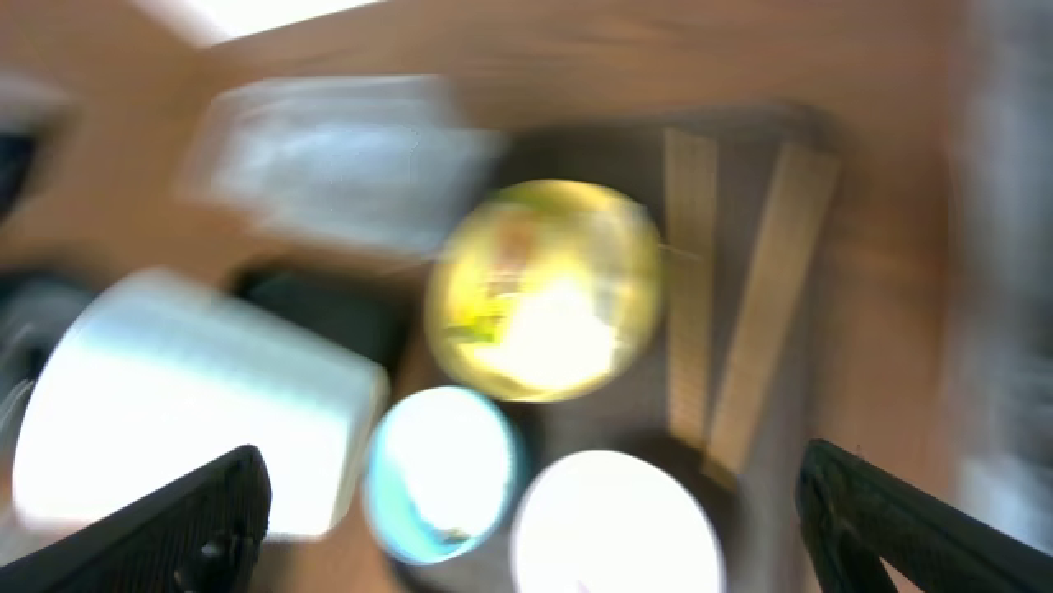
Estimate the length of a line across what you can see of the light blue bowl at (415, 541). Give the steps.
Real size ~ 12.3 cm
Opposite edges: (443, 387), (443, 559)
Apparent size = 559 - 387 = 172 px
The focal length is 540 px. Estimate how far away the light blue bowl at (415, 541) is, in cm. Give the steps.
Distance = focal length * real size / apparent size = 540 * 12.3 / 172 = 38.6 cm
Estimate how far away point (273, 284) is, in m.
0.619
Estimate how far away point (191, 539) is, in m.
0.075
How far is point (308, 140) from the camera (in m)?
0.670
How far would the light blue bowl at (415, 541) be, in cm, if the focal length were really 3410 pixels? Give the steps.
Distance = focal length * real size / apparent size = 3410 * 12.3 / 172 = 243.9 cm
